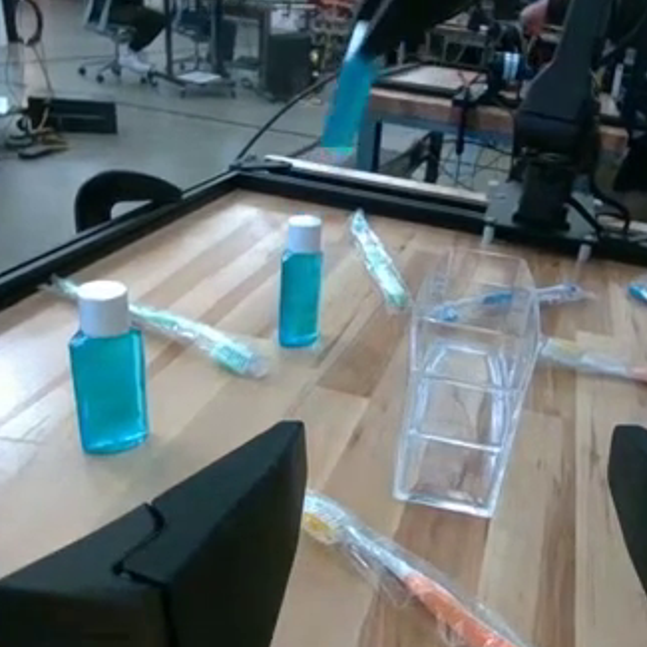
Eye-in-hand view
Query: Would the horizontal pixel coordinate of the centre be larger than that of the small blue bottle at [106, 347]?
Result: Yes.
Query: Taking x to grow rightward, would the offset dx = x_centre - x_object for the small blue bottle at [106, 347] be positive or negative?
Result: Positive.
